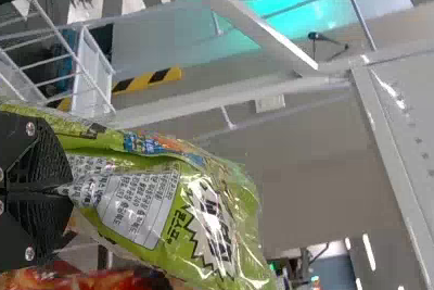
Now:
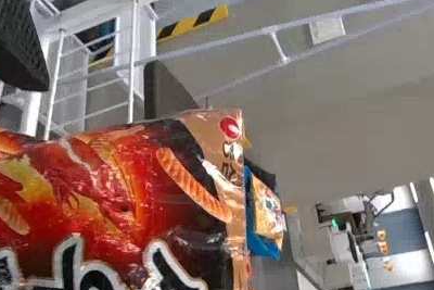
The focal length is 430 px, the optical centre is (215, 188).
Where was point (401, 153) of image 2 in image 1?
[333, 215]
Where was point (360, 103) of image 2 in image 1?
[298, 170]
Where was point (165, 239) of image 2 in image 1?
out of view
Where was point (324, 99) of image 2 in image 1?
[266, 164]
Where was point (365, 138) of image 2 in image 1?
[301, 200]
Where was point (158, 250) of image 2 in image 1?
out of view
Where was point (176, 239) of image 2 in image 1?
out of view
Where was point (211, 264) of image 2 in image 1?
out of view
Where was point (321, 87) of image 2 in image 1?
[263, 153]
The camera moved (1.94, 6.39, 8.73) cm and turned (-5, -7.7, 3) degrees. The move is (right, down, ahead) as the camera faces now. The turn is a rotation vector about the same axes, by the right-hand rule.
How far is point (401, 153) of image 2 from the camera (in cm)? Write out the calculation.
Same point in image 1: (333, 215)
Lens distortion: small
Without the rotation = (333, 215) rotated by (5, 7.7, -3) degrees = (398, 170)
Parallax in y = 170 − 153 = 17 px
Pixels from centre = 170 − 188 = -18 px
Depth = (focal length × move down − pixels from centre × move ahead) / parallax = (430 × 6.39 − (-18) × 8.73) / 17 = (2747.7 − (-157.14)) / 17 = 2904.84 / 17 = 170.9 cm
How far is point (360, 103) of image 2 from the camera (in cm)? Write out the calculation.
Same point in image 1: (298, 170)
Lens distortion: small
Without the rotation = (298, 170) rotated by (5, 7.7, -3) degrees = (359, 125)
Parallax in y = 125 − 103 = 22 px
Pixels from centre = 125 − 188 = -63 px
Depth = (focal length × move down − pixels from centre × move ahead) / parallax = (430 × 6.39 − (-63) × 8.73) / 22 = (2747.7 − (-549.99)) / 22 = 3297.69 / 22 = 149.9 cm
